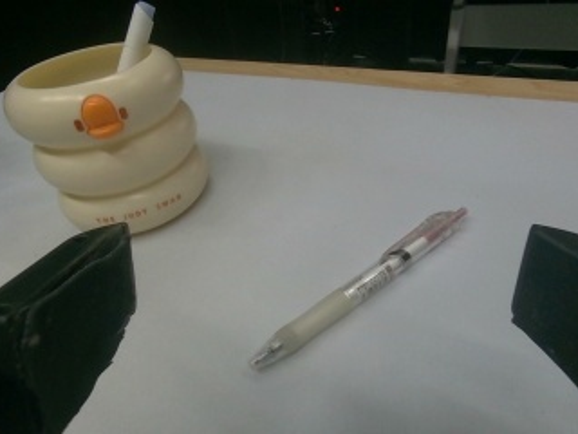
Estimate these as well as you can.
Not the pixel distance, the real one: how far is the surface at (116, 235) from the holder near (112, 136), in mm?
I get 147 mm.
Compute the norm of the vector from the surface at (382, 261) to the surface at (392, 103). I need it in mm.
Approximately 211 mm.
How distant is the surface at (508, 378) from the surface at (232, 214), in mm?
Looks like 177 mm.
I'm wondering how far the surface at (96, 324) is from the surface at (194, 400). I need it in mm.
Approximately 113 mm.
